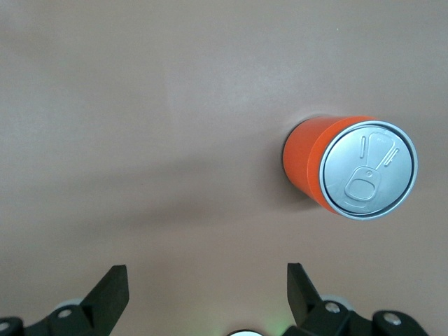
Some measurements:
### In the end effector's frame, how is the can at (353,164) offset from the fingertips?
It's 8.7 inches to the right, 1.4 inches up and 10.8 inches forward in the gripper's frame.

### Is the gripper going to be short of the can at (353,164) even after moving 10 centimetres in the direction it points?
yes

